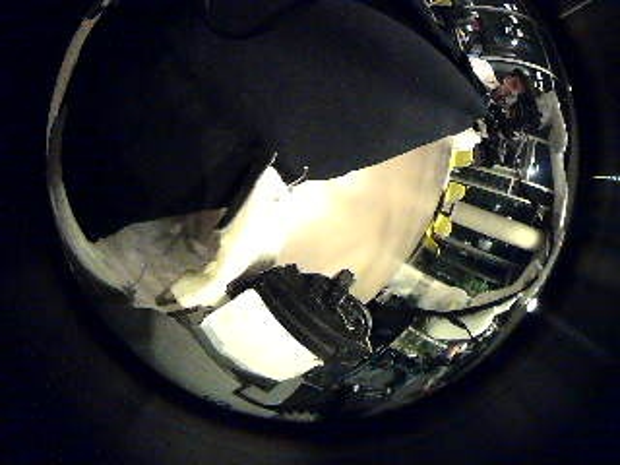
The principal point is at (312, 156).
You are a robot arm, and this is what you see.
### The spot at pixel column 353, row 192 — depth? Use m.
0.117 m.

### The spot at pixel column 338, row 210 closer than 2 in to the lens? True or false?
False.

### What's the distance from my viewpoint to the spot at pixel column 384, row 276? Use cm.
22.9 cm.

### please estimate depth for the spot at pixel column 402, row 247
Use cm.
23.3 cm.

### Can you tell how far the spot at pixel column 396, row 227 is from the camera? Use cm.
18.8 cm.

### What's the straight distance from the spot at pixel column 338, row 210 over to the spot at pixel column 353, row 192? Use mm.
20 mm.

